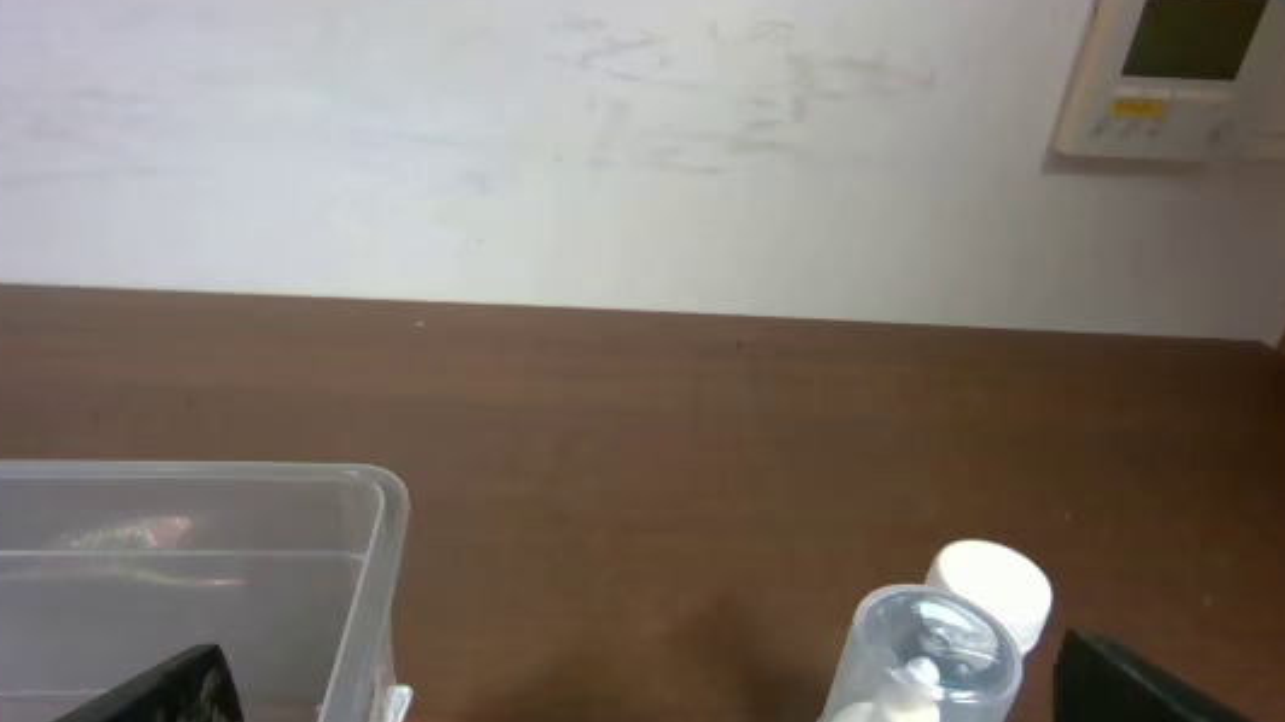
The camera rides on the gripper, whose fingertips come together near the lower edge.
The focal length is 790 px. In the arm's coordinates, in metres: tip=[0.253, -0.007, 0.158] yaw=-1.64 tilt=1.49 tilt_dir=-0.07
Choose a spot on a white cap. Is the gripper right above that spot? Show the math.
White cap: pixel (984, 571)
Spot straight below the gripper: below the image
Gap right in the image ≈ 0.102 m
Gap up in the image ≈ 0.093 m
Image right, in the arm's axes = (cos(yaw), sin(yaw)) = (cos(-1.64), sin(-1.64)) = (-0.069, -0.998)
Image up, in the arm's axes = (-sin(yaw), cos(yaw)) = (0.998, -0.069)
Move = gap right * image right + gap up * image up = 0.102 * (-0.069, -0.998) + 0.093 * (0.998, -0.069) = (0.086, -0.108) m
Target = tip + move = (0.253, -0.007) + (0.086, -0.108) = (0.339, -0.115) m
Distance to move = sqrt(0.086^2 + (-0.108)^2) = 0.138 m
Lined up (within 0.02 m)? 0.138 >= 0.02, so no
